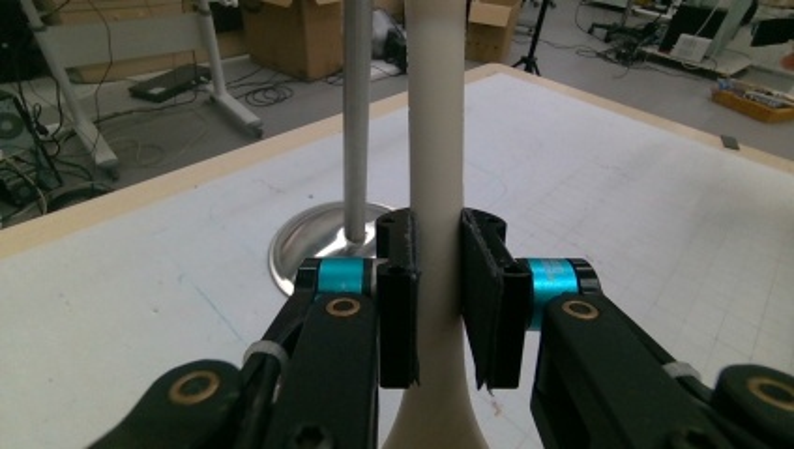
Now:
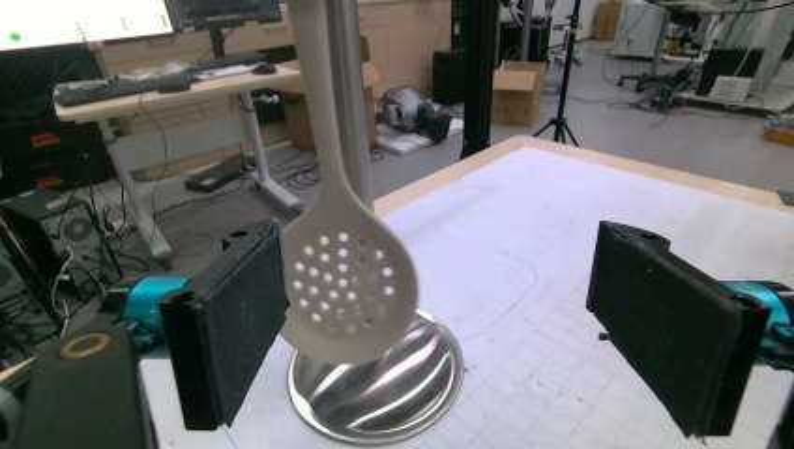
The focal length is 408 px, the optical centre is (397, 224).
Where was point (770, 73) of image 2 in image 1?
[728, 37]
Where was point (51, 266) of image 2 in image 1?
out of view
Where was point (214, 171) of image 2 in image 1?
[163, 79]
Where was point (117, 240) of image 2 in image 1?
[52, 144]
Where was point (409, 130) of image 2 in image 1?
[376, 56]
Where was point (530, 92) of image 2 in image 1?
[504, 29]
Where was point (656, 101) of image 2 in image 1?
[621, 53]
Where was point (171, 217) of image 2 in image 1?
[114, 126]
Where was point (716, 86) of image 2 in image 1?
[678, 44]
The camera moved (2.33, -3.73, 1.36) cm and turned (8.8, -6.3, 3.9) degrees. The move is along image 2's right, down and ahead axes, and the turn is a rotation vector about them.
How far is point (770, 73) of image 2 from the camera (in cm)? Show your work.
Match in image 1: (728, 37)
Lens distortion: small
With the camera's turn undone = (728, 37) rotated by (-8.8, 6.3, -3.9) degrees = (772, 71)
Shift in x = 772 - 770 = 2 px, too small to triangulate
Depth by eye: about 289.1 cm
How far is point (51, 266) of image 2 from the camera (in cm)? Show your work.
Match in image 1: out of view, so can't triangulate
Depth by eye: about 135.1 cm
